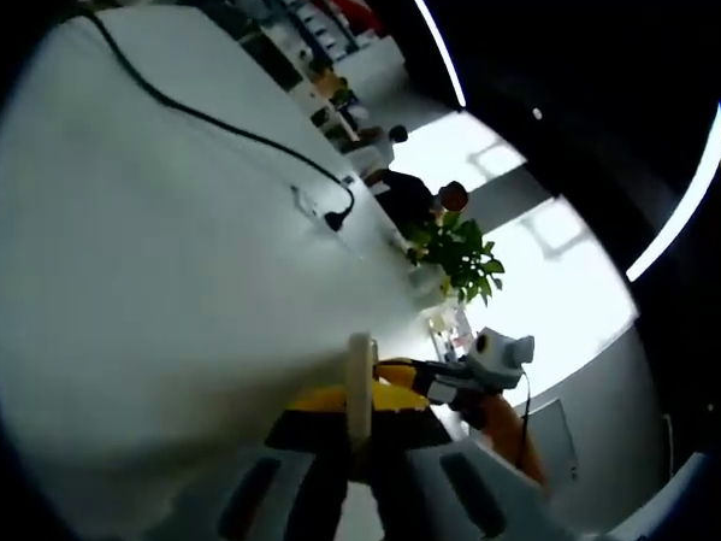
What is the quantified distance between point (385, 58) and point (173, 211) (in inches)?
208.06

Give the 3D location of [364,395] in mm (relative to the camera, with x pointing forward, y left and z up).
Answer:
(76, -1, -41)

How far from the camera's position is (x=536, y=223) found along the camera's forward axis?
2340mm

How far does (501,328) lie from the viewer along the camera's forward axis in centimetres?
223.2

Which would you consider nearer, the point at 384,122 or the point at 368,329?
the point at 368,329

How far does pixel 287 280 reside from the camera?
0.190 meters

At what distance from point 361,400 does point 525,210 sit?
3139mm

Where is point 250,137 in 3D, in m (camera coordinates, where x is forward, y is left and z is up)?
(0.241, 0.125, 0.152)

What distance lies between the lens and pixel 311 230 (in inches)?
10.92

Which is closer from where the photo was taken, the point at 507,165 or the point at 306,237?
the point at 306,237

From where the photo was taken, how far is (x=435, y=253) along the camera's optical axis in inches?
36.25

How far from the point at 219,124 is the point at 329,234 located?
0.635 ft

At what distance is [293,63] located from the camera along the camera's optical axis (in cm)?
185.2

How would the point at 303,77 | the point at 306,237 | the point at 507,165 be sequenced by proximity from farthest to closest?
the point at 507,165 → the point at 303,77 → the point at 306,237

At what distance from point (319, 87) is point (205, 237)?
2.809 metres

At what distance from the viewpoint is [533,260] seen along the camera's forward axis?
88.61 inches

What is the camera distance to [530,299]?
216.3 centimetres

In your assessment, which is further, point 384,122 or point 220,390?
point 384,122

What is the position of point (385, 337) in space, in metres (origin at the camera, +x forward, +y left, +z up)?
(0.323, -0.033, -0.089)

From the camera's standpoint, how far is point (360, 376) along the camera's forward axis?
0.261 ft

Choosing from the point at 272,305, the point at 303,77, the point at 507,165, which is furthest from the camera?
the point at 507,165

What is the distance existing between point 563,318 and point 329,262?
2.708m

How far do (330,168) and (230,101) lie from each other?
32.9 cm
